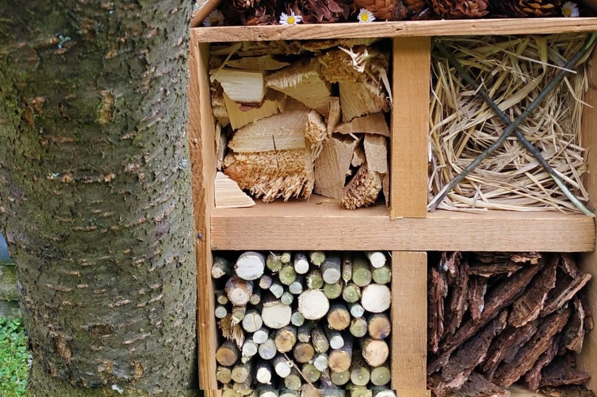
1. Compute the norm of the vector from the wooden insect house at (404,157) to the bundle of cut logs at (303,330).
The distance from the wooden insect house at (404,157) to the bundle of cut logs at (303,330) is 15.5 cm.
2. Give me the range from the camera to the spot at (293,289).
The distance between the lens and the spot at (293,289) is 57.0 cm.
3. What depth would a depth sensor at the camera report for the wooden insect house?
The wooden insect house has a depth from the camera of 55.0 cm.
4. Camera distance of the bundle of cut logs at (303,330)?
Seen from the camera, the bundle of cut logs at (303,330) lies at a depth of 58.0 cm.
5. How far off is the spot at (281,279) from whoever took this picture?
The distance from the camera to the spot at (281,279) is 56.6 cm.
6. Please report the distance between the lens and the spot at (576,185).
The spot at (576,185) has a depth from the camera of 57.5 cm.
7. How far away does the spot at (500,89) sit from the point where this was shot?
The z-distance from the camera to the spot at (500,89) is 60.3 cm.
